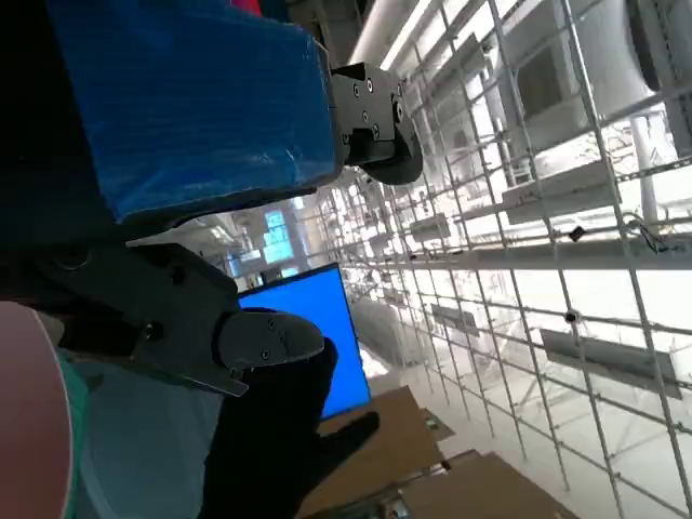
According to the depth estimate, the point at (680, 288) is 2.30 m from the camera.
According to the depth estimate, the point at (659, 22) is 2.09 m from the camera.
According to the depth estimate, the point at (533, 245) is 3.19 m from the camera.
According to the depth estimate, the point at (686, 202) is 2.17 m from the camera.
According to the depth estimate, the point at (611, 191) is 2.45 m from the camera.
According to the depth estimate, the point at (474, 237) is 3.98 m from the camera.
